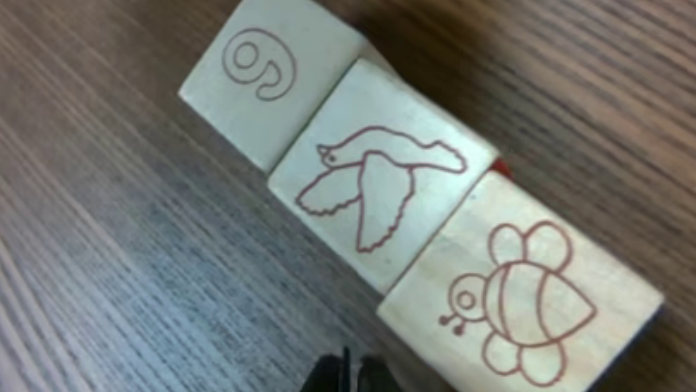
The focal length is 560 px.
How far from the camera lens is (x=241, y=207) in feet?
0.445

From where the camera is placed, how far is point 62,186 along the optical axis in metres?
0.159

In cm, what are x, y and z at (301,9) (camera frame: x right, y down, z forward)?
(-0.8, -3.4, 10.1)

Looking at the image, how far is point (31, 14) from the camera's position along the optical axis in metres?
0.175

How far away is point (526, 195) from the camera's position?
8.3 cm

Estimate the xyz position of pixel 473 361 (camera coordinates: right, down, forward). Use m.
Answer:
(0.018, 0.024, 0.082)

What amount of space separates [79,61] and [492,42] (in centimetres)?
12.0

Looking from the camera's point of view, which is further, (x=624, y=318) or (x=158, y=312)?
(x=158, y=312)

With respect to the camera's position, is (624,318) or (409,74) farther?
(409,74)

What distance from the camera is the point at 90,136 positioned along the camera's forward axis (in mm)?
158

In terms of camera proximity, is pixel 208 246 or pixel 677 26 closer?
pixel 677 26

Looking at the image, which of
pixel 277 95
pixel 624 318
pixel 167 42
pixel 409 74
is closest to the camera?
pixel 624 318

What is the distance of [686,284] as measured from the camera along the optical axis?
0.325ft

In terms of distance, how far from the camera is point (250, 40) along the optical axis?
105mm

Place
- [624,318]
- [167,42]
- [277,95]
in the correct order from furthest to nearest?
[167,42] → [277,95] → [624,318]

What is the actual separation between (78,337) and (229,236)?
0.175ft

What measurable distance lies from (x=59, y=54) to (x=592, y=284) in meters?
0.161

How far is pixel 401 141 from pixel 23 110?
135mm

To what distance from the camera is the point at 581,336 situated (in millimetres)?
77

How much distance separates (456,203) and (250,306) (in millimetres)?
65

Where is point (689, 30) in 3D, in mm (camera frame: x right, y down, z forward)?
(65, -32, 104)

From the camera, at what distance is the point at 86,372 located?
5.79 inches

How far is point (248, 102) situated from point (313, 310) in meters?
0.049
